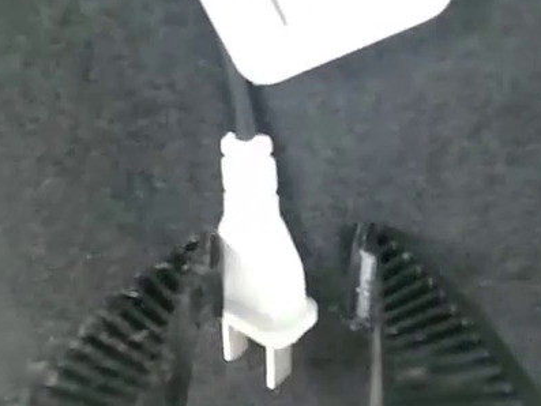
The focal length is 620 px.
The depth of the white two-prong plug at (255,285) is 123 mm.
The depth of the spot at pixel (17,89) is 115 mm.
The depth of the spot at pixel (359,153) is 113 mm.
The depth of the spot at pixel (333,190) is 119 mm.
The depth of the spot at pixel (468,222) is 119 mm.
